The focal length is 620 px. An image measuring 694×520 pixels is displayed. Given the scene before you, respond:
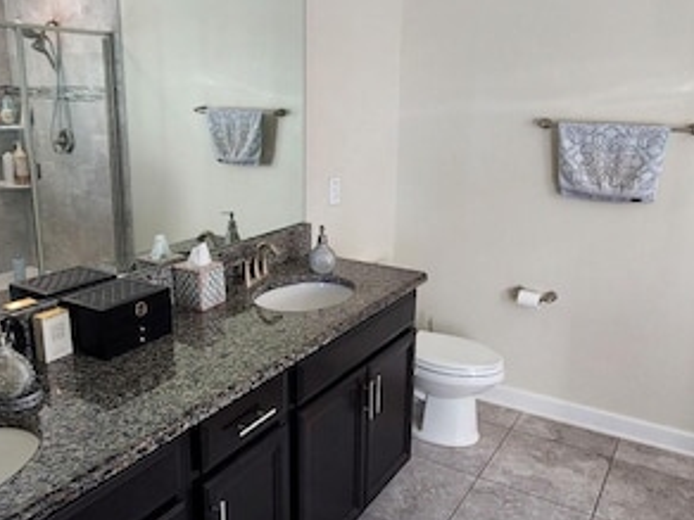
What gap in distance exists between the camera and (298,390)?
5.75 feet

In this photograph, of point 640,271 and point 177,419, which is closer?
point 177,419

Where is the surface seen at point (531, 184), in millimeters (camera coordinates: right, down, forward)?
(832, -350, 2820)

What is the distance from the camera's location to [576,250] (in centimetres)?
279

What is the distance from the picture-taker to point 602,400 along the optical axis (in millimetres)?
2906

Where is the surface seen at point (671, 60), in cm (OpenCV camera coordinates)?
(127, -79, 244)

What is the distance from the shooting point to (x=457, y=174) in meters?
2.99

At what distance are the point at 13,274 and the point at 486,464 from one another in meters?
1.98

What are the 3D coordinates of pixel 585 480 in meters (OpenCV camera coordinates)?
(0.97, 0.89, 2.58)

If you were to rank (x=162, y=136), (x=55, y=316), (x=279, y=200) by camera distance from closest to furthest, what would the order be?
(x=55, y=316) < (x=162, y=136) < (x=279, y=200)

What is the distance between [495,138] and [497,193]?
9.9 inches

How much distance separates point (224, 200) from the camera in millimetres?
2324

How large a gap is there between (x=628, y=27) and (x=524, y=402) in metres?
1.76

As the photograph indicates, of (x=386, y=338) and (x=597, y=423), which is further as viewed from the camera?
(x=597, y=423)

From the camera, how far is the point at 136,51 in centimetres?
192

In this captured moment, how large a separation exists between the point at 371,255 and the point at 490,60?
106 cm

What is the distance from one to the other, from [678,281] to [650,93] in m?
0.78

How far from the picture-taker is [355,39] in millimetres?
2654

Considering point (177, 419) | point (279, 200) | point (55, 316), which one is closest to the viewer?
point (177, 419)

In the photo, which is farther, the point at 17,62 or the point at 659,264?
the point at 659,264

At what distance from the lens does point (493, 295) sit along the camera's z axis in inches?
120

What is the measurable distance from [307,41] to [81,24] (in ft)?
2.96

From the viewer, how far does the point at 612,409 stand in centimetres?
289
